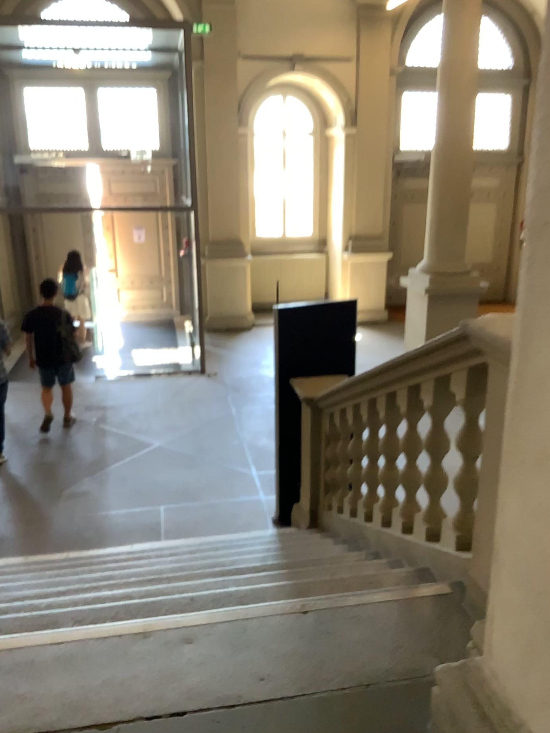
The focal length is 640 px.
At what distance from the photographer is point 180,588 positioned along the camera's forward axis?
9.26 feet

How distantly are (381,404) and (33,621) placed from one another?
189 centimetres

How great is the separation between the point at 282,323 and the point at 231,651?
10.3 ft

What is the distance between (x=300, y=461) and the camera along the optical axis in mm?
4867

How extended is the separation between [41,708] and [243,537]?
86.2 inches

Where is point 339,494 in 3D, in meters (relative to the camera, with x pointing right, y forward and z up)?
(0.43, 4.26, -0.85)

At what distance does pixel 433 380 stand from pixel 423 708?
128cm

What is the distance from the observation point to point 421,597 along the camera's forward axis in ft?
7.64

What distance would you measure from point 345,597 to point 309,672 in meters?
0.41

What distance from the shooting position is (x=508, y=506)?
57.3 inches

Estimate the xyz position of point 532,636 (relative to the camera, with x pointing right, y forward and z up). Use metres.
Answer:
(0.55, 1.39, -0.58)

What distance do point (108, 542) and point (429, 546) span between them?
254 cm

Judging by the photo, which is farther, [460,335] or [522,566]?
[460,335]

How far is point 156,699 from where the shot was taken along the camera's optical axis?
6.17 ft

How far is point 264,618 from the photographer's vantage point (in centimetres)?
223

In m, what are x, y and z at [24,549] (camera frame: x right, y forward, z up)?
(-1.69, 4.35, -1.23)

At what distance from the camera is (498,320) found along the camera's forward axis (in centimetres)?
194

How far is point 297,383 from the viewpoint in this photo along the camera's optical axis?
4.63 meters

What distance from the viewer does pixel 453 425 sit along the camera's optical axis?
2.61 meters
